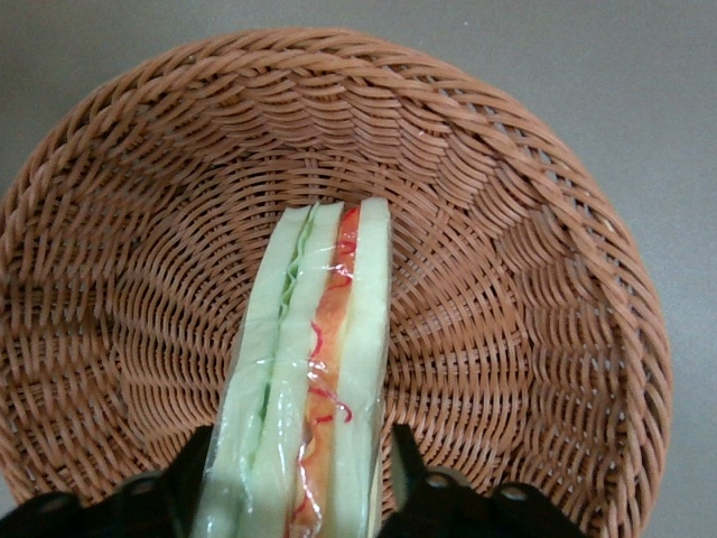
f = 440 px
**am i right that the sandwich seen at (x=308, y=370) is further from camera than pixel (x=533, y=436)**
No.

**Who's closer to the camera, pixel (x=512, y=174) or pixel (x=539, y=361)?**
pixel (x=512, y=174)

**Give an estimate of the distance between the sandwich seen at (x=308, y=370) and pixel (x=192, y=189). (in cm)**
12.3

**the depth at pixel (x=192, y=189), in cm?**
21.1

**Depth reading at pixel (x=336, y=478), in cm?**
12.6

**distance camera pixel (x=550, y=54)
(in cm)**
19.0

